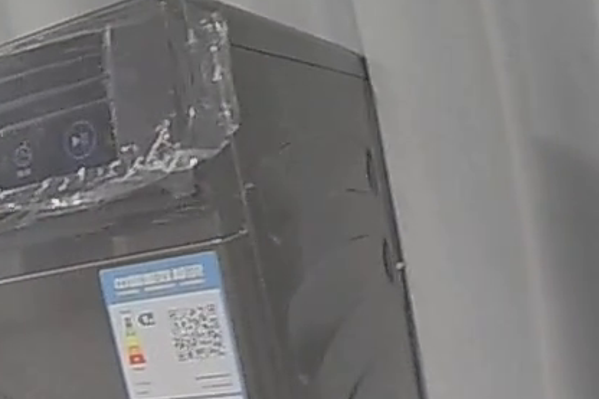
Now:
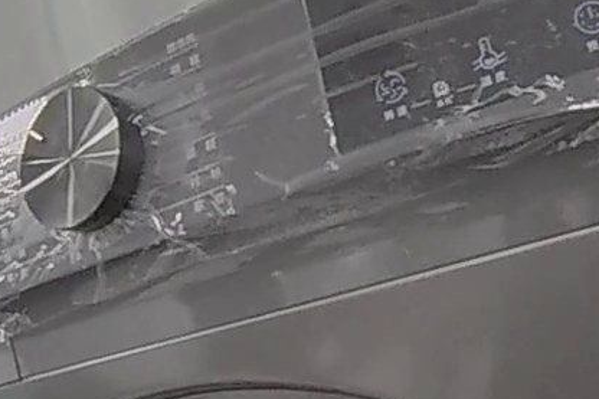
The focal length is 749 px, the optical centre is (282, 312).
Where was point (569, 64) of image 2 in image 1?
[7, 183]
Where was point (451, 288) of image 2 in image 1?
out of view
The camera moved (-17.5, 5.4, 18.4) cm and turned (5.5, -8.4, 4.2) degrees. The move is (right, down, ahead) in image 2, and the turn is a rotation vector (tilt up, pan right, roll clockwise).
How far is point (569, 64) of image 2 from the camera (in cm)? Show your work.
Match in image 1: (7, 183)
Lens distortion: too large to triangulate
Depth by eye: about 21.3 cm
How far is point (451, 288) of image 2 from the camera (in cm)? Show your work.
Match in image 1: out of view, so can't triangulate
Depth by eye: about 25.0 cm
